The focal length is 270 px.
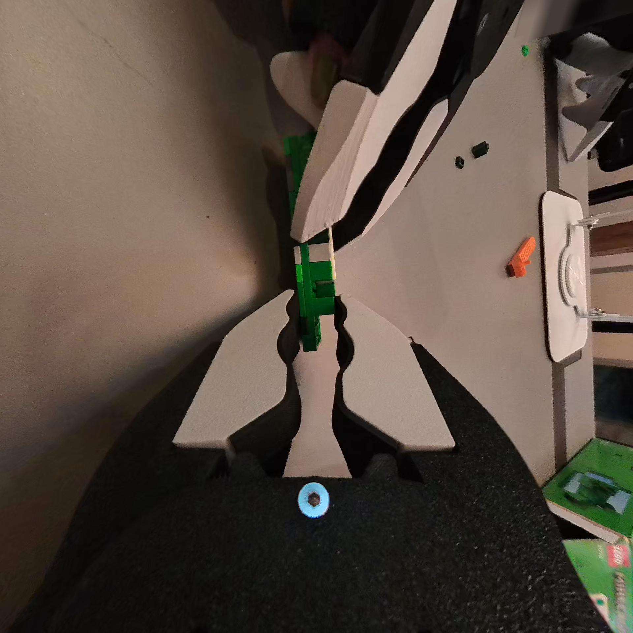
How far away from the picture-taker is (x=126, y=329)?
10.7 centimetres

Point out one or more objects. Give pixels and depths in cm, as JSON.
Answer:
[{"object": "table", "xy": [428, 274], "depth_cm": 21.4}]

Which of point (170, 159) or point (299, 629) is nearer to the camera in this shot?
point (299, 629)

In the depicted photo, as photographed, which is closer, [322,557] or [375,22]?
[322,557]

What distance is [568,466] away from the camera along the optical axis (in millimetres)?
373

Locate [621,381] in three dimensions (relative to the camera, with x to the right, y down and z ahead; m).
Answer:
(3.209, 0.685, 2.793)

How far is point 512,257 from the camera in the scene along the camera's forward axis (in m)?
0.296

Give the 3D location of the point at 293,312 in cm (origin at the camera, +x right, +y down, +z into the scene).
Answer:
(-1.0, -0.2, 11.6)

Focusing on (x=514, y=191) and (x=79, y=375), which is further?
(x=514, y=191)

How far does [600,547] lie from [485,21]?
0.419 metres

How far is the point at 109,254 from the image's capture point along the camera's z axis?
0.341 ft

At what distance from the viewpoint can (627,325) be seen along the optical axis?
1096 millimetres

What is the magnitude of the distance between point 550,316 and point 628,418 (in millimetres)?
3896

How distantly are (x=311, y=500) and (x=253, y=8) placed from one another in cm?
21.3

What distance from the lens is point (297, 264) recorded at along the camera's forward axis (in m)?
0.125

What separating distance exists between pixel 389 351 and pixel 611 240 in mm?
2592

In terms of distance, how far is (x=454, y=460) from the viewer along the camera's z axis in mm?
60

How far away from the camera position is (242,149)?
13.3 centimetres
